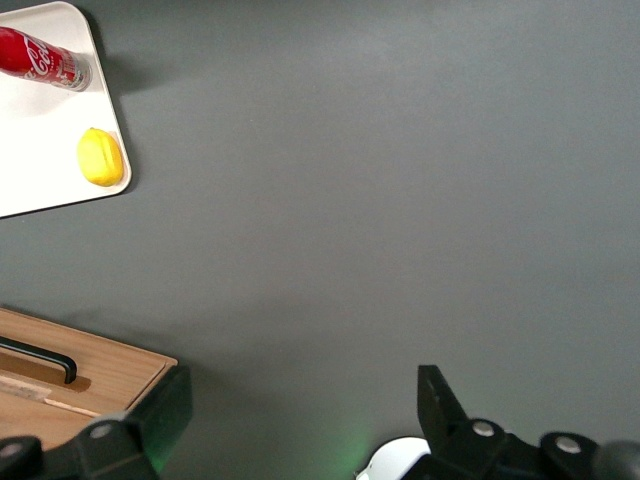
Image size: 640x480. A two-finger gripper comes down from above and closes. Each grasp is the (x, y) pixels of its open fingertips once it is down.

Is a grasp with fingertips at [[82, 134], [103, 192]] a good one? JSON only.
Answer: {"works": true}

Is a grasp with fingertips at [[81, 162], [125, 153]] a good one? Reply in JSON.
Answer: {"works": true}

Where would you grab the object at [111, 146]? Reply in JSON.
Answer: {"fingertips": [[79, 173], [132, 156]]}

